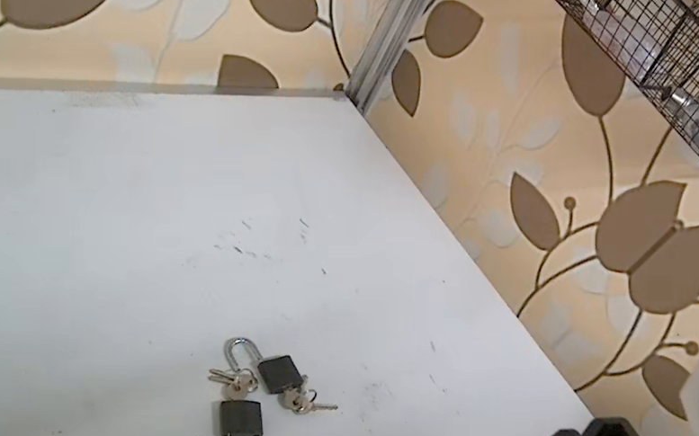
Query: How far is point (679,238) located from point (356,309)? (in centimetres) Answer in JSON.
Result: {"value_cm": 39.4}
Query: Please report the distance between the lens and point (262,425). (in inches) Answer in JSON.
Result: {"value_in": 19.2}
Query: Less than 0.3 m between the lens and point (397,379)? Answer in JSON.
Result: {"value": false}
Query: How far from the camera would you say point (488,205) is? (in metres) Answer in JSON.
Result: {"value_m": 0.862}
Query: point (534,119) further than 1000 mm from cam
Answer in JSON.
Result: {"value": false}
